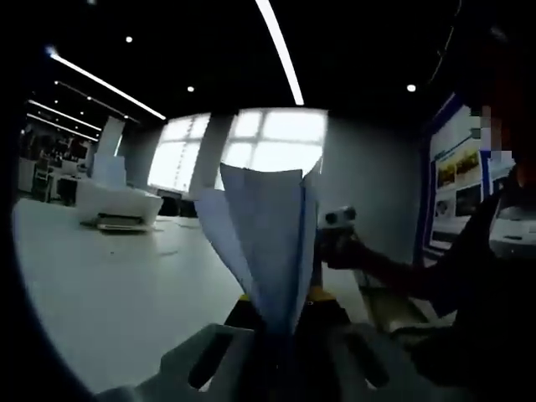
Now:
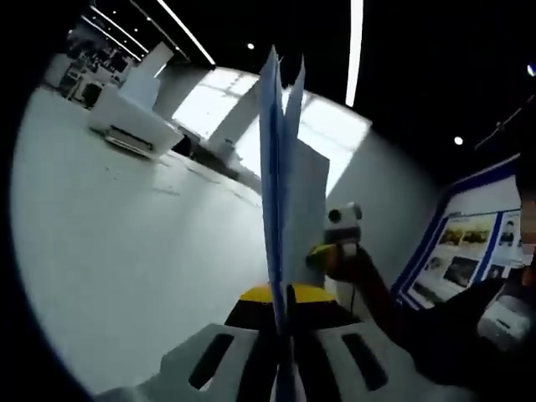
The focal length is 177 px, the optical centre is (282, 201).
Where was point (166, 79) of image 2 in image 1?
[127, 150]
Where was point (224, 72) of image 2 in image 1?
[177, 122]
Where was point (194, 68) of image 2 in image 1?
[148, 129]
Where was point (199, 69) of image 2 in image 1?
[153, 129]
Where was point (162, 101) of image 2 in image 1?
[132, 172]
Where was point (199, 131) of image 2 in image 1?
[177, 187]
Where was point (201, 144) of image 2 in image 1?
[184, 198]
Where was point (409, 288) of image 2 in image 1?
[430, 240]
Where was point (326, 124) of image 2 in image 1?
[287, 131]
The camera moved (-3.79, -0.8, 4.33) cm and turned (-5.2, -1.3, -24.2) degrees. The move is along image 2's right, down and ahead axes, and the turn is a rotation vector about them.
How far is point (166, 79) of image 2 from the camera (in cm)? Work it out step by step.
In image 1: (127, 150)
Lens distortion: too large to triangulate
Depth by eye ~ 403.5 cm
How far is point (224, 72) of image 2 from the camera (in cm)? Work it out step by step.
In image 1: (177, 122)
Lens distortion: too large to triangulate
Depth by eye ~ 332.7 cm
